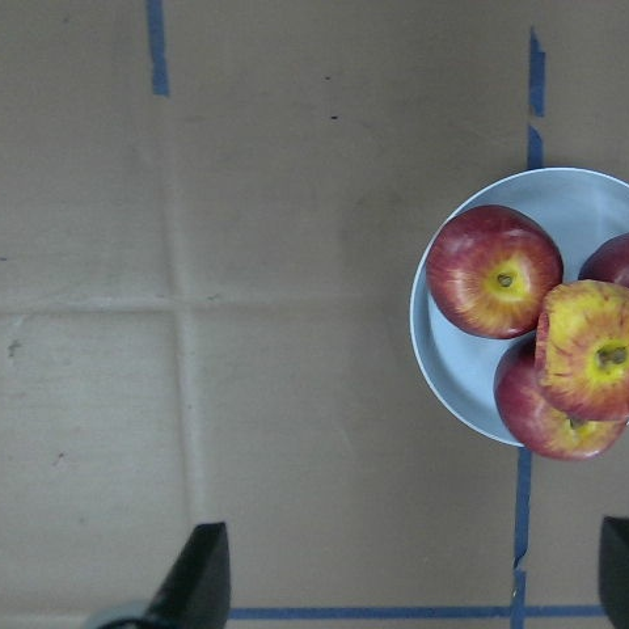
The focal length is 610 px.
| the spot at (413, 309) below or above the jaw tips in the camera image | Above |
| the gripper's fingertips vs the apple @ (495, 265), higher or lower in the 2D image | Lower |
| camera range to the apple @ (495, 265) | 331 millimeters |
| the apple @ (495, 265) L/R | Right |
